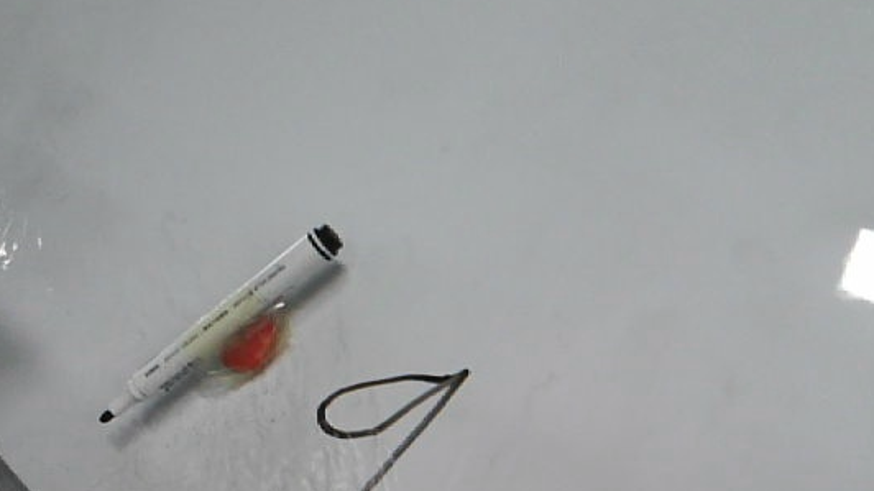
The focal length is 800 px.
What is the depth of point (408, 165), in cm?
37.5
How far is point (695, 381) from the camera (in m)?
0.284
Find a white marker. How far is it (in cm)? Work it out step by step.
Pixel: (314, 253)
Edges: (100, 420), (336, 235)
Size in the image = √((336 - 100)² + (420 - 235)²) = 300 px
Real size ≈ 14.1 cm
Depth = focal length · real size / size in the image = 800 · 14.1 / 300 = 37.6 cm
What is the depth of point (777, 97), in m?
0.308
